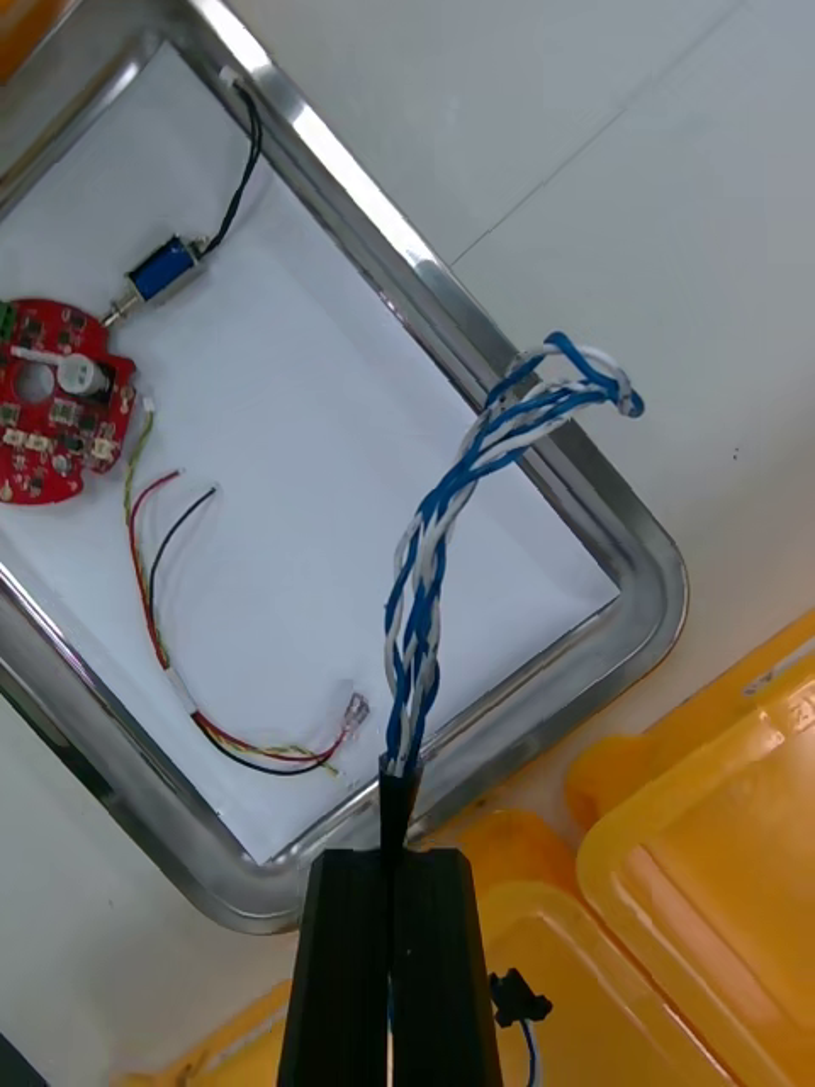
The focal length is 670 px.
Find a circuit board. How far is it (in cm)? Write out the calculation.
Position in the image: (77, 405)
Edges: (67, 306), (67, 498)
Apparent span = 498 − 306 = 192 px
True span ≈ 8.4 cm
Depth = focal length × true span ÷ apparent span = 670 × 8.4 ÷ 192 = 29.3 cm
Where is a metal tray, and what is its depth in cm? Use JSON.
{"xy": [92, 55], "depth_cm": 26.8}
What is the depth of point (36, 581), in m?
0.311
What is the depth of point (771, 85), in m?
0.264
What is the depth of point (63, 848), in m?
0.334
